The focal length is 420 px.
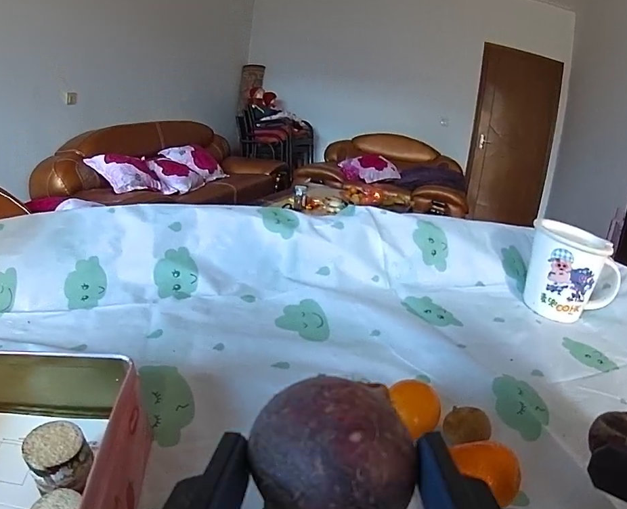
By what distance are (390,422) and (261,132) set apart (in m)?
4.34

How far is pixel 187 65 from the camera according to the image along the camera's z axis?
3.59 meters

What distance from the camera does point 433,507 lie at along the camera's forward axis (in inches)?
3.34

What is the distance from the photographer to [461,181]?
12.358 ft

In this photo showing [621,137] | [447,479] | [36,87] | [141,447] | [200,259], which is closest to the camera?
[447,479]

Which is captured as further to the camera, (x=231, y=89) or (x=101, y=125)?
(x=231, y=89)

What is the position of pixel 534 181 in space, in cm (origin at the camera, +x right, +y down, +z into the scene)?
(240.8, -91.5, 409.8)

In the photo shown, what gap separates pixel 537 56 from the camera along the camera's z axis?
3689mm

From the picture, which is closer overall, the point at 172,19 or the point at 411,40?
the point at 172,19

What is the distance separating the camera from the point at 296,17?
4280mm

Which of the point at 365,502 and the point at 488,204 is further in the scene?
the point at 488,204

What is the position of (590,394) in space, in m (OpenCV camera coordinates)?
(0.227, 0.104, 0.269)

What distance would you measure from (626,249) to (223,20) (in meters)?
4.18

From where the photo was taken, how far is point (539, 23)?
11.670ft

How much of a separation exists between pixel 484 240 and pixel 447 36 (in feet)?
14.25

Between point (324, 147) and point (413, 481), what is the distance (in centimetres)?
469.9

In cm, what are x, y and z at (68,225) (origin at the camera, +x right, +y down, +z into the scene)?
(-26.1, -4.3, 39.0)

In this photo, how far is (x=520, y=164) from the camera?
4.10 m

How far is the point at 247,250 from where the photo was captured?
0.42m

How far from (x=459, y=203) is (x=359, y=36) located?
2255mm

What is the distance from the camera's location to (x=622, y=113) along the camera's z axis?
260.5cm

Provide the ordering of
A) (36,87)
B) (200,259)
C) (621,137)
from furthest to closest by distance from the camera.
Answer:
(621,137) → (36,87) → (200,259)

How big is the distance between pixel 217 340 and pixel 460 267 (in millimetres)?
303
